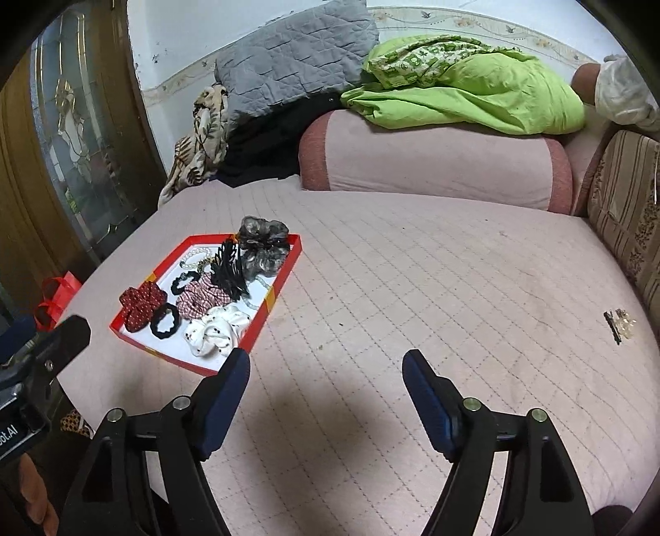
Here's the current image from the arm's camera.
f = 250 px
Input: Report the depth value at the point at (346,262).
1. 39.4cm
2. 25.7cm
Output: 1
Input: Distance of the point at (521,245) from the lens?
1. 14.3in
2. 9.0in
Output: 1
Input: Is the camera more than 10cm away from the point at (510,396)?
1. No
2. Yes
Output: 2
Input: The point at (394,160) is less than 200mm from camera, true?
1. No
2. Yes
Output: 1
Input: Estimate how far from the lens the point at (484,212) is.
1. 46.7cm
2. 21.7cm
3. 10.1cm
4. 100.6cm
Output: 1
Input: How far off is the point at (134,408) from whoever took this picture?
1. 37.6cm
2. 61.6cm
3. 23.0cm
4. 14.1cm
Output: 3
